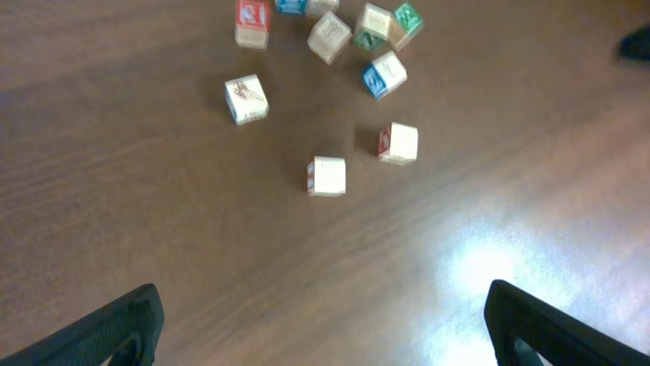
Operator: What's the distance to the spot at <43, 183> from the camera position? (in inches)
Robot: Measured from the camera, the spot at <43, 183> is 10.7 inches away.
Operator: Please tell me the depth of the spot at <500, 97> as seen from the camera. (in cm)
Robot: The spot at <500, 97> lies at roughly 43.1 centimeters from the camera.
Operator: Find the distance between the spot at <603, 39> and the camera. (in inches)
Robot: The spot at <603, 39> has a depth from the camera of 20.3 inches.
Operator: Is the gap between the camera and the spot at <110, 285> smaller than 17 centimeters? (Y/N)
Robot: N
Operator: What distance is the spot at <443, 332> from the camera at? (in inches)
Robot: Measured from the camera, the spot at <443, 332> is 13.7 inches away.
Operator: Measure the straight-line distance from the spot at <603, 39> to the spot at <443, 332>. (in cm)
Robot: The distance separating the spot at <603, 39> and the spot at <443, 332> is roughly 52.5 centimeters.
